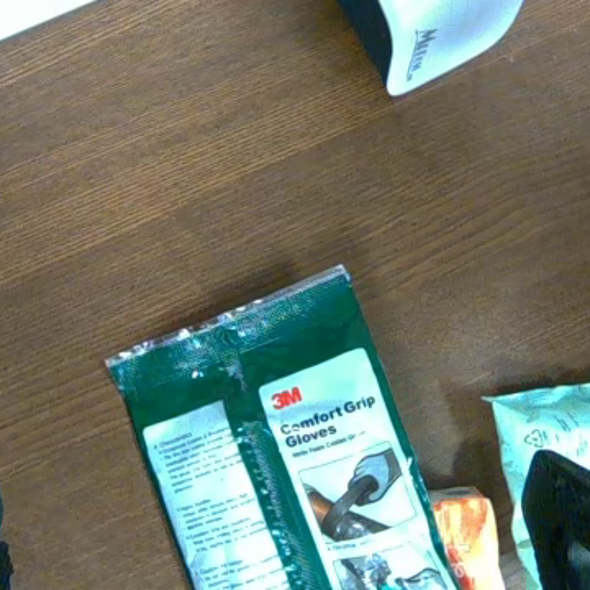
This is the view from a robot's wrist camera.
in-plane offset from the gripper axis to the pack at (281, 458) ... 0.9 cm to the right / 12.2 cm down
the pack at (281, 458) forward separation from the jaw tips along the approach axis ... 13.8 cm
